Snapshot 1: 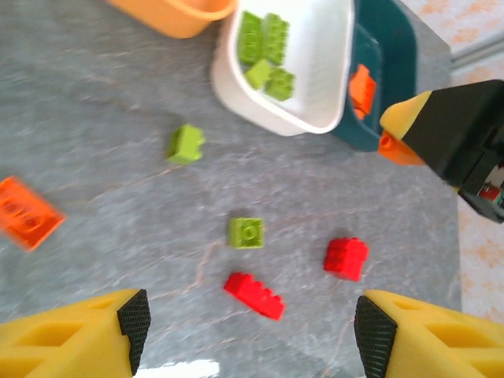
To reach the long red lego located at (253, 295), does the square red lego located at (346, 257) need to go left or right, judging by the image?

left

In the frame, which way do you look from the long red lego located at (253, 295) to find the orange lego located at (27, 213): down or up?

up

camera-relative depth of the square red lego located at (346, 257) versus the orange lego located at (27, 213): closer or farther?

farther

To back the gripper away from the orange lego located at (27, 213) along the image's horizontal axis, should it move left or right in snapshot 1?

right

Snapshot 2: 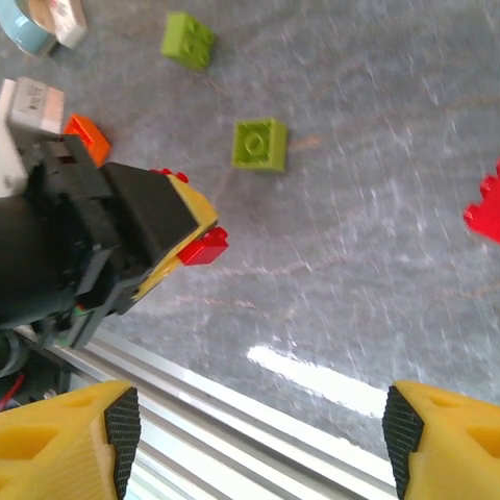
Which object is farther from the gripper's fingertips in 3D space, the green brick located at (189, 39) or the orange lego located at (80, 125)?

orange lego

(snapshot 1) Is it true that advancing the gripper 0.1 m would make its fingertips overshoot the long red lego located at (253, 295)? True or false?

False

